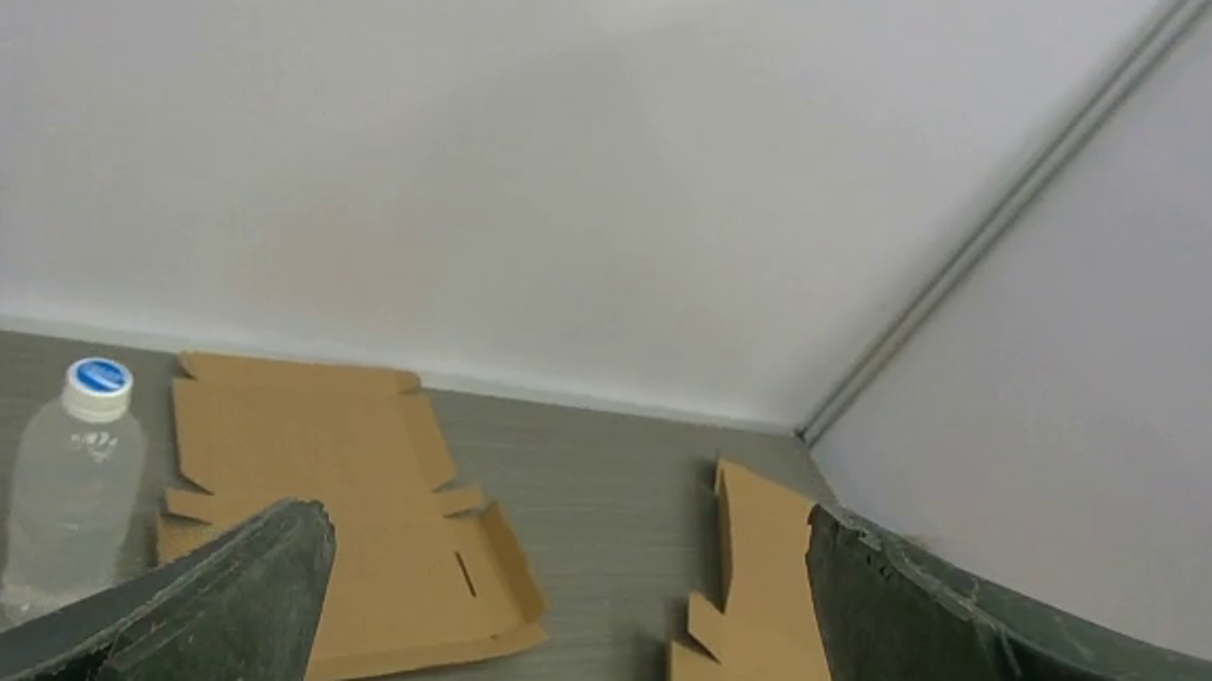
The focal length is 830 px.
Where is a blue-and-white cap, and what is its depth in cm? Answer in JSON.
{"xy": [100, 386], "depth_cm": 43.2}
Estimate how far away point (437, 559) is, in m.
0.714
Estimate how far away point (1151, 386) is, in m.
0.828
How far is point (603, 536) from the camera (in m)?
0.832
